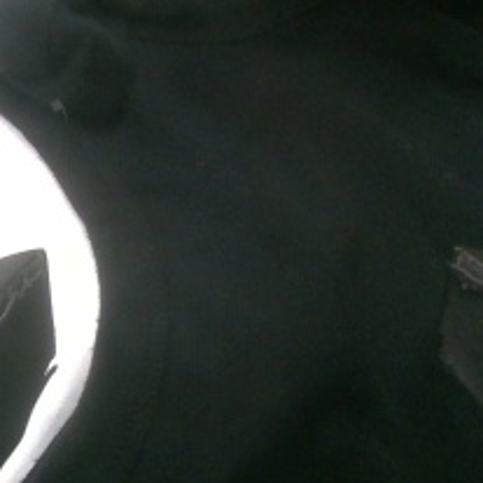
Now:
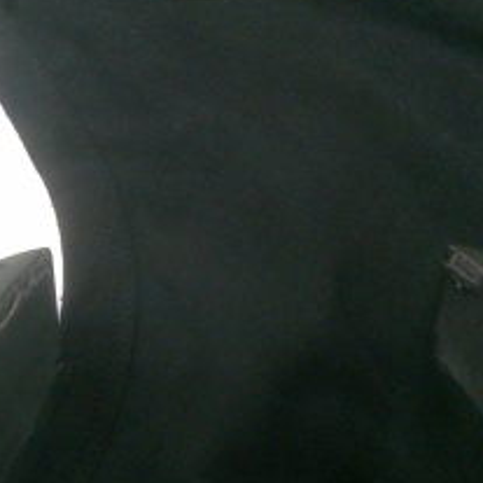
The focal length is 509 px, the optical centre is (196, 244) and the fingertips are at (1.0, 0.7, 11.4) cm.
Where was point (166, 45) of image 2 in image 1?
[187, 88]
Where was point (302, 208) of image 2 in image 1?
[313, 238]
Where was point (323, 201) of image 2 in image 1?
[333, 231]
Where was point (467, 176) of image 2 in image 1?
[470, 209]
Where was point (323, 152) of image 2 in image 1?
[333, 185]
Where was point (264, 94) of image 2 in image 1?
[278, 130]
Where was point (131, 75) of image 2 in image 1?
[154, 111]
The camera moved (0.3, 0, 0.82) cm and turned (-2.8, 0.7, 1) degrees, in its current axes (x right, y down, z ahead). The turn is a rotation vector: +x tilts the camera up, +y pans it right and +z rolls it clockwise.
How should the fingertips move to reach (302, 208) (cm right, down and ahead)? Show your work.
Same point in image 1: (313, 238)
Lens distortion: small
Corrected for the turn = (313, 238) rotated by (2.8, -0.7, -1) degrees = (306, 211)
Shift in x = 306 − 302 = 4 px, too small to triangulate
Estimated depth ≈ 12.9 cm
Right of the camera = (x − centre x) × depth ÷ focal length = (302 − 196) × 12.9 ÷ 509 = 2.7 cm
Down from the camera = (y − centre y) × depth ÷ focal length = (208 − 244) × 12.9 ÷ 509 = -0.9 cm
Offset = (right, down, depth) − fingertips = (2.7, -0.9, 12.9) − (1.0, 0.7, 11.4) = (1.7, -1.6, 1.5) cm
Would closing now pinch that exact spot? no
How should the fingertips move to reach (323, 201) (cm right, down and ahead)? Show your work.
Same point in image 1: (333, 231)
Lens distortion: small
Corrected for the turn = (333, 231) rotated by (2.8, -0.7, -1) degrees = (326, 204)
Shift in x = 326 − 323 = 3 px, too small to triangulate
Estimated depth ≈ 13.1 cm
Right of the camera = (x − centre x) × depth ÷ focal length = (323 − 196) × 13.1 ÷ 509 = 3.3 cm
Down from the camera = (y − centre y) × depth ÷ focal length = (201 − 244) × 13.1 ÷ 509 = -1.1 cm
Offset = (right, down, depth) − fingertips = (3.3, -1.1, 13.1) − (1.0, 0.7, 11.4) = (2.3, -1.8, 1.7) cm
Would closing now pinch that exact spot? no
